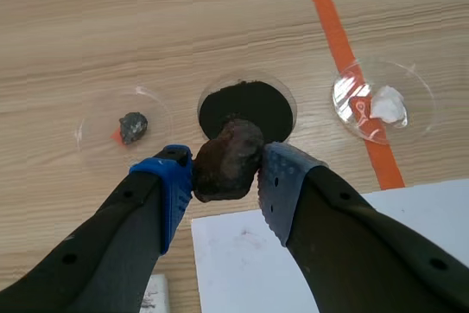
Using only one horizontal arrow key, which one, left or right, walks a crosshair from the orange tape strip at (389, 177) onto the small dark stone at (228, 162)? Left
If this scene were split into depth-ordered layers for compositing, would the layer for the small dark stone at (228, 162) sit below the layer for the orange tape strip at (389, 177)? No
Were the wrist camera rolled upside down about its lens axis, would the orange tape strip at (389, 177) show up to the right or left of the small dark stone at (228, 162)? Left
